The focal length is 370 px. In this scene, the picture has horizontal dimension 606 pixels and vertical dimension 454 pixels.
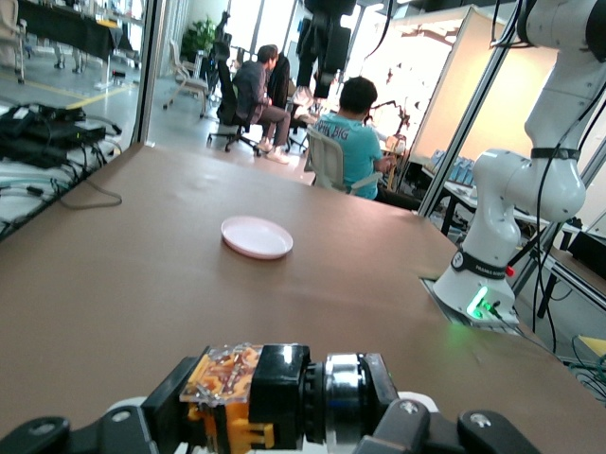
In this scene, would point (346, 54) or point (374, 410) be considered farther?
point (346, 54)

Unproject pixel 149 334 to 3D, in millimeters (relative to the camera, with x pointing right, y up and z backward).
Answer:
(-249, -164, -578)

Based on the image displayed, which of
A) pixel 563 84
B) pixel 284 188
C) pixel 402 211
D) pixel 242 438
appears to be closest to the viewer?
pixel 242 438

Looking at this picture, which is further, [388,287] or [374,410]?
[388,287]

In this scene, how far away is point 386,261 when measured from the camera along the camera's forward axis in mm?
1098

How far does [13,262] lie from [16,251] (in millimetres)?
37

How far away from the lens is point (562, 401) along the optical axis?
73.6cm

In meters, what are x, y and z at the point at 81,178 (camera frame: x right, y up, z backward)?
(-0.636, 0.150, -1.033)

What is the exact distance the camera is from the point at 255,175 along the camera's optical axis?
1.46m

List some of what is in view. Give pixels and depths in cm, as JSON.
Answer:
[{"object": "orange switch", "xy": [232, 392], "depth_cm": 12.0}]

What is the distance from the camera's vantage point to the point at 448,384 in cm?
68.1

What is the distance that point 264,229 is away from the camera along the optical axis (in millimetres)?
1013

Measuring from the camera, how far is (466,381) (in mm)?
705

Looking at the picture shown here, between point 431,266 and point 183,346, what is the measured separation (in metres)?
0.84

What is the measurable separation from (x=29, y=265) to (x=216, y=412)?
2.269 ft

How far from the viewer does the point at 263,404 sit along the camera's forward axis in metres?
0.12

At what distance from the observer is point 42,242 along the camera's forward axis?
70.2 cm

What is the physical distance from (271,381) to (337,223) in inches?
45.08
